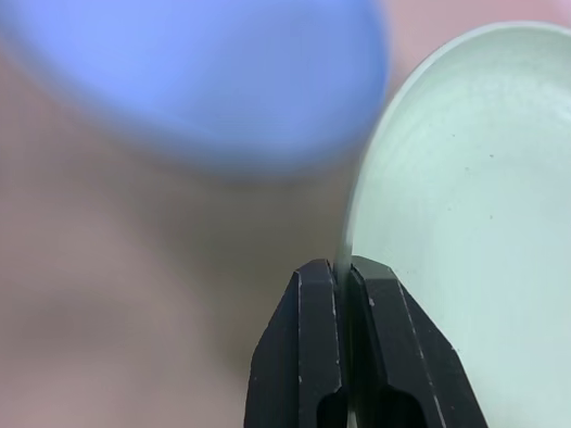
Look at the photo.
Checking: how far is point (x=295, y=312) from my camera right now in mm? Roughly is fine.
Maybe 75 mm.
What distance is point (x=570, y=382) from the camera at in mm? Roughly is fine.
Roughly 141 mm from the viewpoint.
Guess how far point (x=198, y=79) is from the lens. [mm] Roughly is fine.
Close to 176 mm.
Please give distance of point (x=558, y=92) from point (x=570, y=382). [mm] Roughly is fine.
Somewhere around 106 mm.
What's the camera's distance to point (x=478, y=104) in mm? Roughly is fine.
I'd estimate 148 mm.
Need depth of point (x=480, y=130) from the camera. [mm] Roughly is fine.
148 mm, roughly.
